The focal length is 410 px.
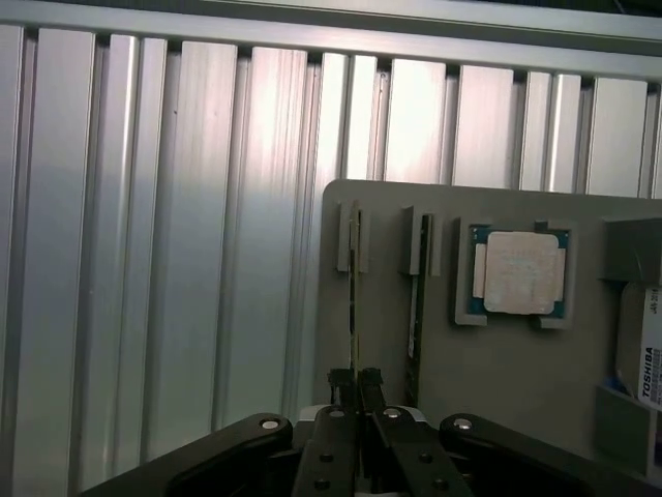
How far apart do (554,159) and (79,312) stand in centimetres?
28.8

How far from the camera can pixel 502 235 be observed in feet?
0.701

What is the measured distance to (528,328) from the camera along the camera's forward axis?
0.747 ft

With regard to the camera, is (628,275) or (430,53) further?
(430,53)

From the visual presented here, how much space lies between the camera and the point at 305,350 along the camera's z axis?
23.3 cm

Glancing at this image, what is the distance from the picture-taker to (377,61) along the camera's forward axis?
0.232 metres

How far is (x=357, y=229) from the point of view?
8.12 inches

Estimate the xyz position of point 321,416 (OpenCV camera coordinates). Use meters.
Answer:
(-0.002, 0.043, 0.108)

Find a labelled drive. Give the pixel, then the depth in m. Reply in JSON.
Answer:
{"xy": [649, 357], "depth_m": 0.201}

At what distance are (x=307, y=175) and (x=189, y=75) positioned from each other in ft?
0.288

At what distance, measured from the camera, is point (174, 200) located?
0.231 m

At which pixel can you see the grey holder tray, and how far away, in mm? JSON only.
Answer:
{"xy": [517, 383], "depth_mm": 228}

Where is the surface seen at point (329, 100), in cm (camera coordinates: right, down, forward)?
(0.0, -8.7, 23.2)

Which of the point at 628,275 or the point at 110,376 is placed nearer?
the point at 628,275

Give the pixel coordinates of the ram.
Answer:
(355, 300)

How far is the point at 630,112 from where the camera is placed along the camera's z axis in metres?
0.236

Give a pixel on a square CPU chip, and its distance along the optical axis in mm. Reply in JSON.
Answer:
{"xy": [520, 270], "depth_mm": 215}

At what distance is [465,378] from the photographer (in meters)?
0.227

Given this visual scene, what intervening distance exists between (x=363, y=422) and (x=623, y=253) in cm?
18.5

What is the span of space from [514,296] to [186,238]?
0.599ft
